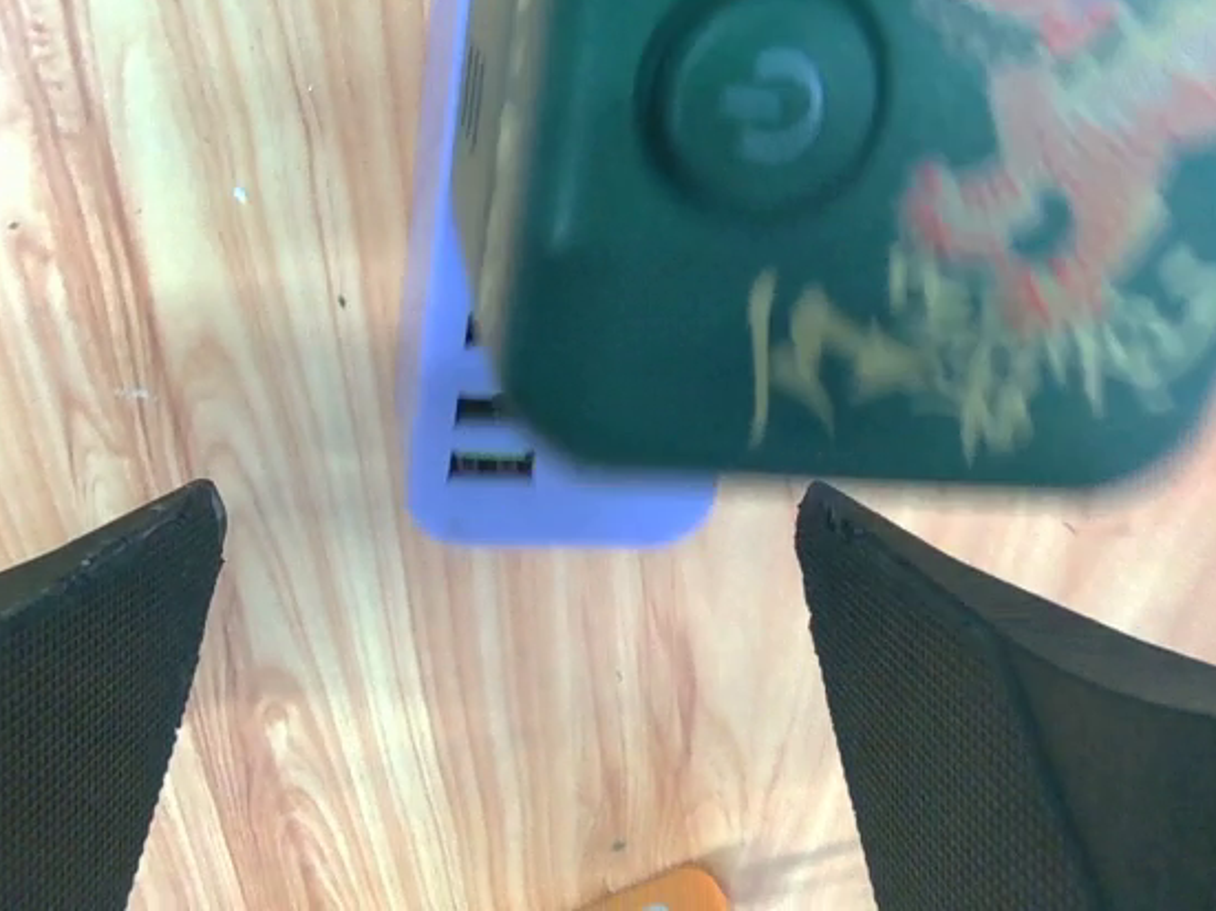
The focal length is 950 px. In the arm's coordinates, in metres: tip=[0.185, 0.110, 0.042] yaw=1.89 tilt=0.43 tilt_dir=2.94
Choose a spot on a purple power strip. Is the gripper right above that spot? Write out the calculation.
Purple power strip: pixel (497, 492)
Where the gripper would land: (507, 501)
Offset right in the image ≈ -0.002 m
Offset up in the image ≈ 0.006 m
Image right, in the arm's axes = (cos(yaw), sin(yaw)) = (cos(1.89), sin(1.89)) = (-0.314, 0.949)
Image up, in the arm's axes = (-sin(yaw), cos(yaw)) = (-0.949, -0.314)
Move = offset right × image right + offset up × image up = -0.002 × (-0.314, 0.949) + 0.006 × (-0.949, -0.314) = (-0.005, -0.004) m
Goal = tip + move = (0.185, 0.110) + (-0.005, -0.004) = (0.180, 0.106) m
Distance to move = √((-0.005)² + (-0.004)²) = 0.006 m
Lined up (within 0.02 m)? 0.006 < 0.02, so yes
